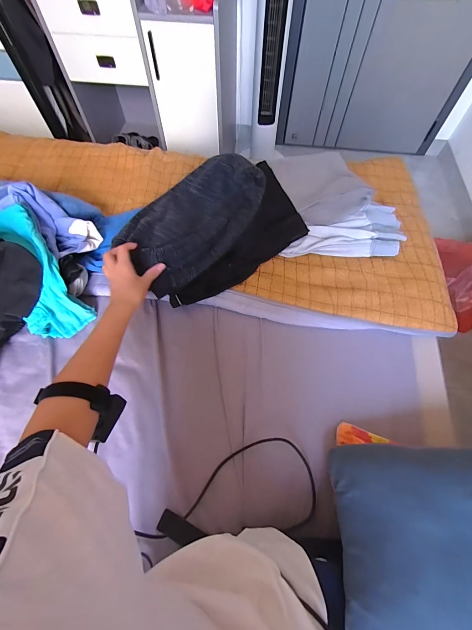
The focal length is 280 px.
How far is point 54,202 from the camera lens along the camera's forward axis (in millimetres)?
677

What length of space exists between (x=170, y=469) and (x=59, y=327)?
382 millimetres

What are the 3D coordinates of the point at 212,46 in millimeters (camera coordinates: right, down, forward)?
(-84, -983, 1039)

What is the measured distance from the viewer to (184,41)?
1036 millimetres

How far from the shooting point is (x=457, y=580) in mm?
314

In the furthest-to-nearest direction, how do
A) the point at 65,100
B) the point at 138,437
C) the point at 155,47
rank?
1. the point at 65,100
2. the point at 155,47
3. the point at 138,437

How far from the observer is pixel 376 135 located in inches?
67.42

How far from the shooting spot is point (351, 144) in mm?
1775

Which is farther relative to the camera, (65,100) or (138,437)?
(65,100)

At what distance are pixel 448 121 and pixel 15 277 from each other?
2.19 metres

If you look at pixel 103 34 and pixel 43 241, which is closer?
pixel 43 241

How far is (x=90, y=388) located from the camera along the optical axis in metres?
0.39

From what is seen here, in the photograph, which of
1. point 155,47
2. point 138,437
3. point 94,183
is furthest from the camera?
point 155,47

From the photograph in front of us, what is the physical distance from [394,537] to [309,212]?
672 mm

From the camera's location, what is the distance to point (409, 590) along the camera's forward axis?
31.8 cm

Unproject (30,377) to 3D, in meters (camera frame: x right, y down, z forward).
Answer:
(-0.425, 0.130, 0.586)

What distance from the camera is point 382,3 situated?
1258 mm

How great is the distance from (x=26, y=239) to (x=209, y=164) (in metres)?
0.46

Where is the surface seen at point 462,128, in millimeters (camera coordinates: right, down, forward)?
(1240, -1021, 1554)

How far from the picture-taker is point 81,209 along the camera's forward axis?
2.392ft

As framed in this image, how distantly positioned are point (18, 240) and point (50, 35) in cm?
116.7

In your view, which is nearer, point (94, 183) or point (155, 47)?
point (94, 183)

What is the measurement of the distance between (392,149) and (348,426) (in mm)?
1887
